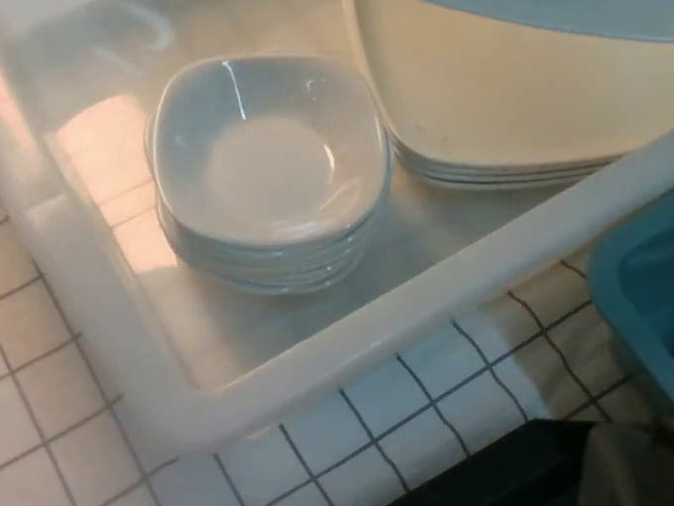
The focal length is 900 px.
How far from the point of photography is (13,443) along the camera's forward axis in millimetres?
495

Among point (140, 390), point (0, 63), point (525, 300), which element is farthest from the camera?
point (525, 300)

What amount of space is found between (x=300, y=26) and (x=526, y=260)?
1.000 ft

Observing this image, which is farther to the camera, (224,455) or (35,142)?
(224,455)

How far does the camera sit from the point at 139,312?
384mm

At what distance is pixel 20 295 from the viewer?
536mm

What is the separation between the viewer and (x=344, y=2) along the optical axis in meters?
0.60

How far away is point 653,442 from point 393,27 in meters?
0.51

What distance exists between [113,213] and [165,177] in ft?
0.32

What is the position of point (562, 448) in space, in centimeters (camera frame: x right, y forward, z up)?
(11.7, 47.1, -10.2)

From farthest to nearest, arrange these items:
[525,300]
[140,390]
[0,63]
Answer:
1. [525,300]
2. [0,63]
3. [140,390]

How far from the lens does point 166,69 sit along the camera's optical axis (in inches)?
24.01

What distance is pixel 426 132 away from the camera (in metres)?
0.54

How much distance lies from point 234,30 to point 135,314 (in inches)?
11.94

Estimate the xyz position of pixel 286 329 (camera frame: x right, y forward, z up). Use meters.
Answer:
(-0.029, 0.524, -0.045)

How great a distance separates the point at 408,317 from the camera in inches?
14.82

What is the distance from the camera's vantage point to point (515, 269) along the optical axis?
391 millimetres

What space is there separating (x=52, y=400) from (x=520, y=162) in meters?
0.30

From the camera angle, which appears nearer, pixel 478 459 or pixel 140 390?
pixel 140 390

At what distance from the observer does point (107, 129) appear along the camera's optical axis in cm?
58.8

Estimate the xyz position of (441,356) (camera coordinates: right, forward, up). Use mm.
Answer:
(60, 517, -60)

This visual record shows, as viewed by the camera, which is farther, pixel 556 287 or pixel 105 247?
pixel 556 287

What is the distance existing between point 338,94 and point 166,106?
0.314 feet
